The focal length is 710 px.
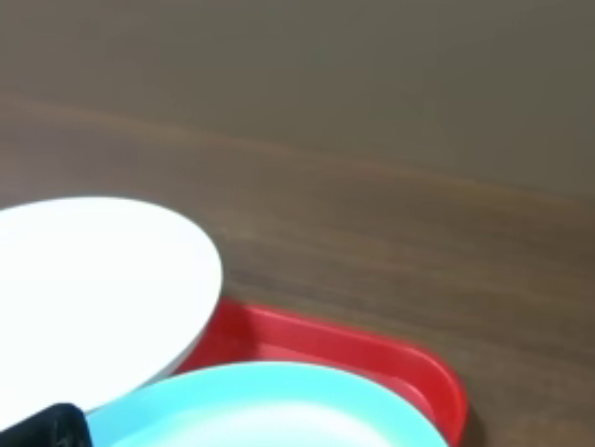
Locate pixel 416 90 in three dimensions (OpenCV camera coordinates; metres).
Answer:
(0.103, -0.114, 0.598)

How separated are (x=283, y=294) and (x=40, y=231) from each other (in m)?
0.151

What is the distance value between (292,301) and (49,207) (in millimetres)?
160

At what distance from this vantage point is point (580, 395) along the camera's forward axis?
0.370 metres

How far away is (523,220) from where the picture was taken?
545mm

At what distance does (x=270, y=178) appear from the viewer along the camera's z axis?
2.013ft

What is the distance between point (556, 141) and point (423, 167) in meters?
0.122

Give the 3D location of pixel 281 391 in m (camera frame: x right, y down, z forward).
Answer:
(-0.006, 0.079, 0.349)

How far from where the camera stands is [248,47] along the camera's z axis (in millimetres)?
648

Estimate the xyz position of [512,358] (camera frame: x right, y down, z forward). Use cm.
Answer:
(12.5, 7.8, 40.0)

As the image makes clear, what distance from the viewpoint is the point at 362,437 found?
32.8cm

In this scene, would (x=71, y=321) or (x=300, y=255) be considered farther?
(x=300, y=255)

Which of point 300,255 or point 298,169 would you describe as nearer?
point 300,255

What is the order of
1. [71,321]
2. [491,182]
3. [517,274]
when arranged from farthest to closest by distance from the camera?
[491,182], [517,274], [71,321]

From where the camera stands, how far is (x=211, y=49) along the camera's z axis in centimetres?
66.4

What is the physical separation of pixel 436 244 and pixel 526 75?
16.3 cm

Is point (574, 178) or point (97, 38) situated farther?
point (97, 38)

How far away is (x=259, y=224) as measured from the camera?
54.3 cm

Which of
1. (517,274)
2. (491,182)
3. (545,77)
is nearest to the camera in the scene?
(517,274)

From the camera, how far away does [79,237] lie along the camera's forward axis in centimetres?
46.6

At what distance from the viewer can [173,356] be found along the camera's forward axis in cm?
36.1

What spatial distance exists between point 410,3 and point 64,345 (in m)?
0.358

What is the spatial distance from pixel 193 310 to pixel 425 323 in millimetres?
137
